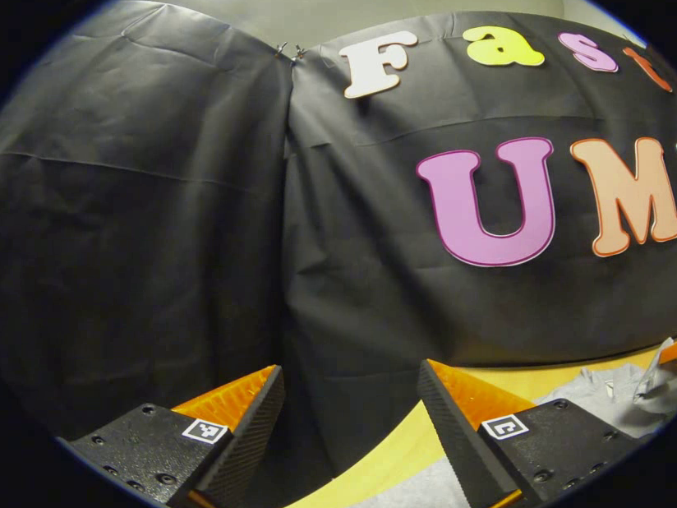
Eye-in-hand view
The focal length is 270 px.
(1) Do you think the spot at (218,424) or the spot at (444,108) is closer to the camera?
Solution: spot at (218,424)
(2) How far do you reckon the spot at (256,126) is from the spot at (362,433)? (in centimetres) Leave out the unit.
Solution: 109.7
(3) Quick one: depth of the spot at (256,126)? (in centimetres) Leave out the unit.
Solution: 57.7
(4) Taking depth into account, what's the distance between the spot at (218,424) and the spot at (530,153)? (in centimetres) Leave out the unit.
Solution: 67.8
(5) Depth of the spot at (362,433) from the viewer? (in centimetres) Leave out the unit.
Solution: 68.6
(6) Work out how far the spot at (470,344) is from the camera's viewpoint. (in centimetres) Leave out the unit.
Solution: 58.6
